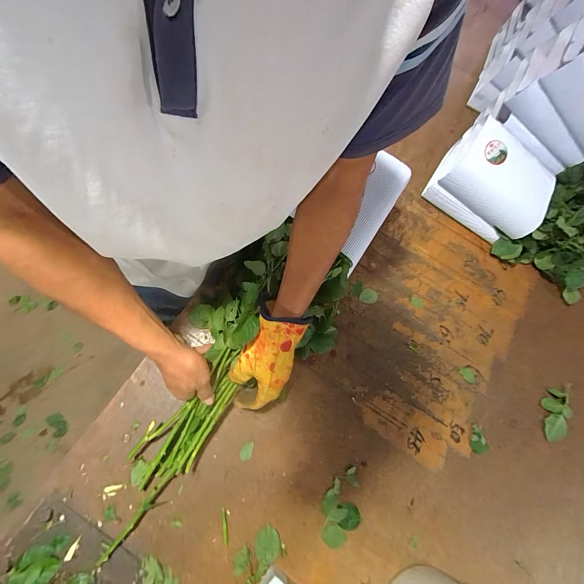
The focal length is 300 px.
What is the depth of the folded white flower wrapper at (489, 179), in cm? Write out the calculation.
Endpoints: (447, 152), (544, 218)
Real span ≈ 26.0 cm
Apparent span = √((544 − 447)² + (218 − 152)²) = 117 px
Depth = focal length × real span / apparent span = 300 × 26.0 / 117 = 66.7 cm
